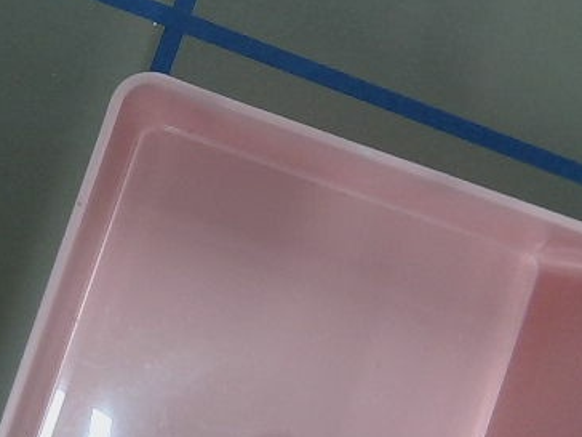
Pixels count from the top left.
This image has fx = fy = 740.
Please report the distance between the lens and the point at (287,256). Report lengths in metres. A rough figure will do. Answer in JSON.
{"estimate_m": 0.38}

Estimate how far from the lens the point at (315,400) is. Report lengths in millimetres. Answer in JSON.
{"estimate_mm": 384}

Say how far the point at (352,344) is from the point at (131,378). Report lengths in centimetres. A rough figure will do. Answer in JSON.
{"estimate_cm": 11}

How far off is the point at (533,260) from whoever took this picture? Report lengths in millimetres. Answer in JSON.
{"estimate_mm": 400}

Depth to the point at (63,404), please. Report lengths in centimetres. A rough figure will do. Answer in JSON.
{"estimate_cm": 36}

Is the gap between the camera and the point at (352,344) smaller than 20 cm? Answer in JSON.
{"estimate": false}

